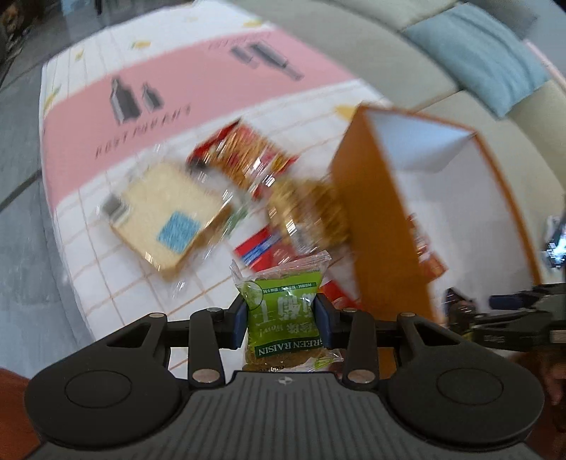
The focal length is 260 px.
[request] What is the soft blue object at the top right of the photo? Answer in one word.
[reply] Cushion
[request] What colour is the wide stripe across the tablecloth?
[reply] The wide stripe is pink.
[request] I want to know how far the desk at x=117, y=283 is from the camera.
[reply] About 24 cm
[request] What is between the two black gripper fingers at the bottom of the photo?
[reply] A shiny green packet is between the gripper fingers.
[request] Tell which is farther away: the spot at pixel x=73, y=230 or the spot at pixel x=347, y=73.
[reply] The spot at pixel x=347, y=73
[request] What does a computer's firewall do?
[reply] Blocks unwanted network traffic
[request] Need the closer of the spot at pixel x=156, y=203 and the green raisin pack at x=284, y=314 to the camera.
[reply] The green raisin pack at x=284, y=314
